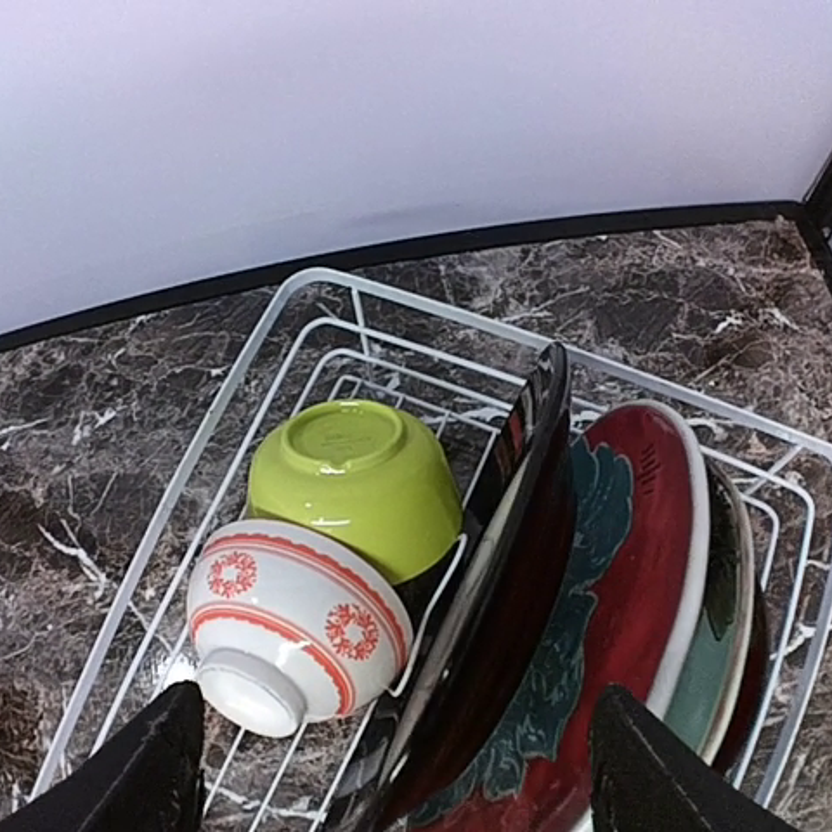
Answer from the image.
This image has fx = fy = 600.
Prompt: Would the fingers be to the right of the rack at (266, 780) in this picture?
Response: Yes

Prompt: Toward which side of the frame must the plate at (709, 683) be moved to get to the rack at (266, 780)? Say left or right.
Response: Left

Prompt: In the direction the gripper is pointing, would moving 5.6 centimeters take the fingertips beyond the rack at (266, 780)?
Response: No

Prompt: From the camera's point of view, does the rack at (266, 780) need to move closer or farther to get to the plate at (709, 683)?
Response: Closer

